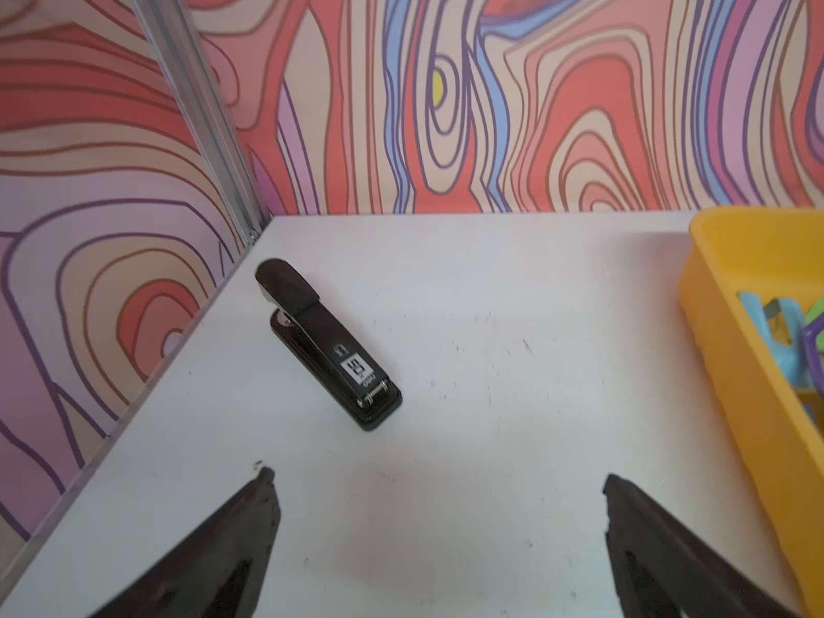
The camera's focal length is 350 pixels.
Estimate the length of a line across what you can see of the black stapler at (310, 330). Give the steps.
True span ≈ 15.4 cm
Edges: (256, 268), (387, 417)
Span in pixels = √((387 - 256)² + (417 - 268)²) = 198 px
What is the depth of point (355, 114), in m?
0.413
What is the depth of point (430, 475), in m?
0.222
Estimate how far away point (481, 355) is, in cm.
28.8
